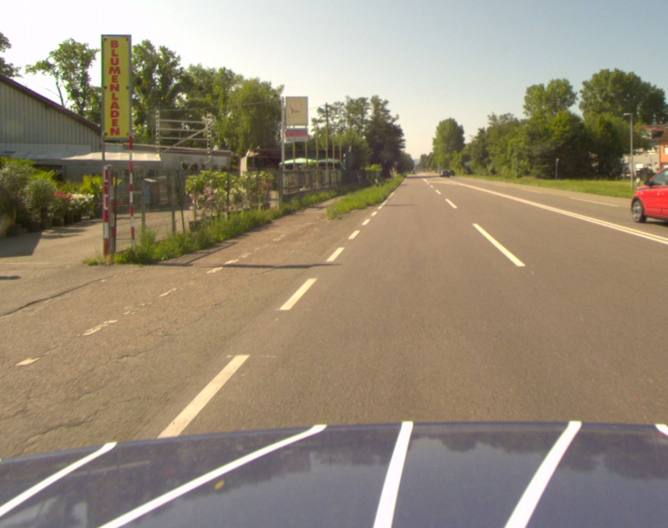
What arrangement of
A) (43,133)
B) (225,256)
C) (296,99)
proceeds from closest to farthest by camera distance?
(225,256), (296,99), (43,133)

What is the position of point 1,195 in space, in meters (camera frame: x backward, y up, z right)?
(-15.73, 2.12, -9.35)

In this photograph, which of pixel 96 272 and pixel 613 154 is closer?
pixel 96 272

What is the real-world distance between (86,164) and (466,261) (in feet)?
69.4

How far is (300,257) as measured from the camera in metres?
10.6

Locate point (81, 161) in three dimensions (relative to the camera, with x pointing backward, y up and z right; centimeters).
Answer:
(-2424, 489, -1129)

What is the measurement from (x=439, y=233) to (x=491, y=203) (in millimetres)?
9848

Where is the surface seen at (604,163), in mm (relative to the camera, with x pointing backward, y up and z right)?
(-62682, 13573, 37662)

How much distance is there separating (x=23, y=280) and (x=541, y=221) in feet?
40.0

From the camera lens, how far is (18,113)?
26.9 metres

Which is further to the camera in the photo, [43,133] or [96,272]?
[43,133]

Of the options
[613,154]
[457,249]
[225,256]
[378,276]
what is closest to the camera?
[378,276]

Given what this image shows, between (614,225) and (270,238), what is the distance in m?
9.30

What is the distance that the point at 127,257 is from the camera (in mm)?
11036

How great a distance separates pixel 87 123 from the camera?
90.8 feet

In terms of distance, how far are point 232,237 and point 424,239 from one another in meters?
5.33

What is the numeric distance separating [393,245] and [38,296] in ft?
20.9

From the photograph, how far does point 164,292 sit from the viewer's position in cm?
834

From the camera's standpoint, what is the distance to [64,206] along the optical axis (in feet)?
62.0

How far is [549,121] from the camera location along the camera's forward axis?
64410 millimetres

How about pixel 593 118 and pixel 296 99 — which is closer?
pixel 296 99

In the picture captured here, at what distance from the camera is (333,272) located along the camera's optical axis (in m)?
8.56

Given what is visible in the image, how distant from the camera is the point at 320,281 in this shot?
794 cm
